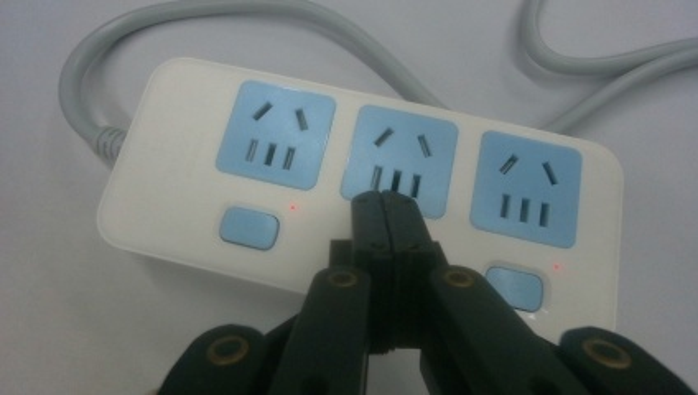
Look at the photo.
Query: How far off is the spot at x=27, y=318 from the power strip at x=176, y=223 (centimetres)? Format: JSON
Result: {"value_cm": 7.9}
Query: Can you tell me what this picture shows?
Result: A black robotic gripper is in front of a power strip with three outlet panels, lying on a pale surface with grey cables around it.
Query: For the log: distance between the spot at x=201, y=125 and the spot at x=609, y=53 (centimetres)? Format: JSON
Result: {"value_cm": 17.9}
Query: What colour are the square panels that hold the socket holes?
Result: Light blue
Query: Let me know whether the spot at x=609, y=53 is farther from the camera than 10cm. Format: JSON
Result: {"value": true}
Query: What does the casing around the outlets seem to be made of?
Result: Hard plastic
